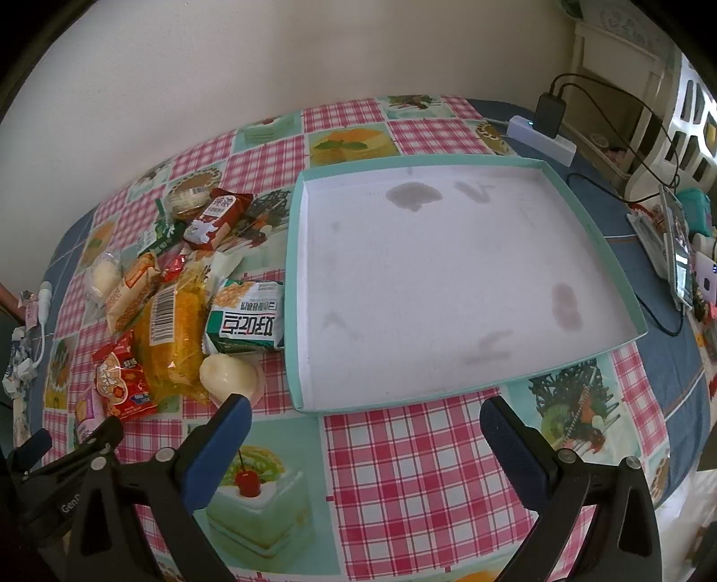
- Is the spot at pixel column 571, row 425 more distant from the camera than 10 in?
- no
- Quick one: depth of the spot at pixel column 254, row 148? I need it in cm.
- About 34.1 cm.
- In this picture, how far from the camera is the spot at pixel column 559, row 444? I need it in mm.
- I'd say 144 mm.
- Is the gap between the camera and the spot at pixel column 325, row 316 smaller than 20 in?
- yes
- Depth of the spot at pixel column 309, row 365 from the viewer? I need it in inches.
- Looks like 7.5 in.
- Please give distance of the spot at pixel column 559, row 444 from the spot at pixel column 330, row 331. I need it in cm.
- My estimate is 19.1 cm.
